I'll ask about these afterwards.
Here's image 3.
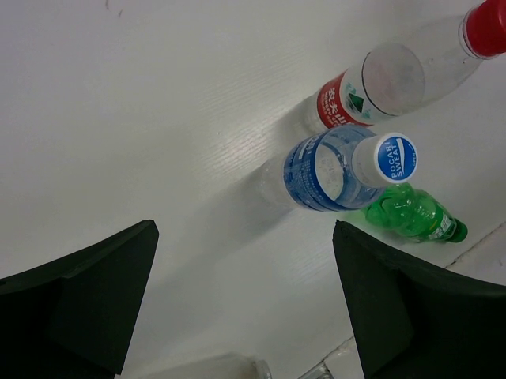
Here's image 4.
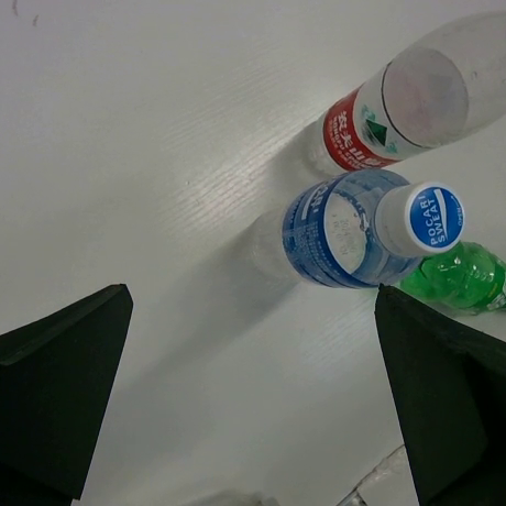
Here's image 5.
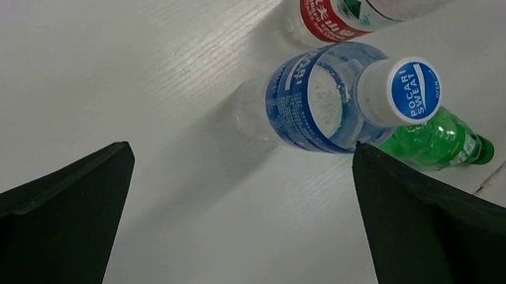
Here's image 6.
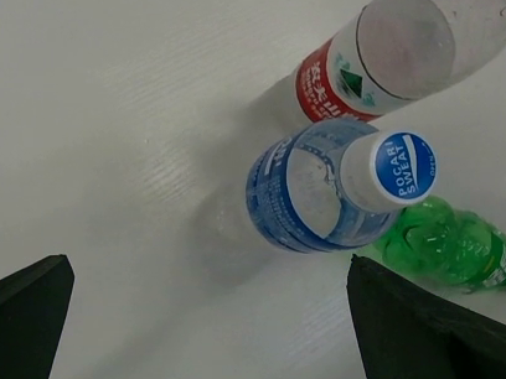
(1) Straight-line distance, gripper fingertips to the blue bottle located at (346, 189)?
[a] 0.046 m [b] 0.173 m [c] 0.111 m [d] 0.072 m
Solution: d
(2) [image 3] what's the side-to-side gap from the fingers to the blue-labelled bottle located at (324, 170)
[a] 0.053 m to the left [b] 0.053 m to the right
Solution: b
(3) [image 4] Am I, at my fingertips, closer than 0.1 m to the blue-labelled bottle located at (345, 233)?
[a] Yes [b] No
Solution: a
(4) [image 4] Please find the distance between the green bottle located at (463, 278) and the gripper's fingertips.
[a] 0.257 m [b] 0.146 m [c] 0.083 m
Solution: a
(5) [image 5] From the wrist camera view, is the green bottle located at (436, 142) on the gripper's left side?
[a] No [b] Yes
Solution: a
